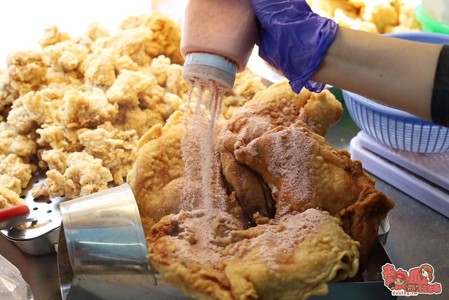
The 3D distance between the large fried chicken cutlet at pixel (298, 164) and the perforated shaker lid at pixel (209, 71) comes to 13.2 centimetres.
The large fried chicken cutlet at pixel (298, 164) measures 14.8 centimetres across.
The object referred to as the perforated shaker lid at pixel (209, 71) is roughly 4.9 centimetres long.
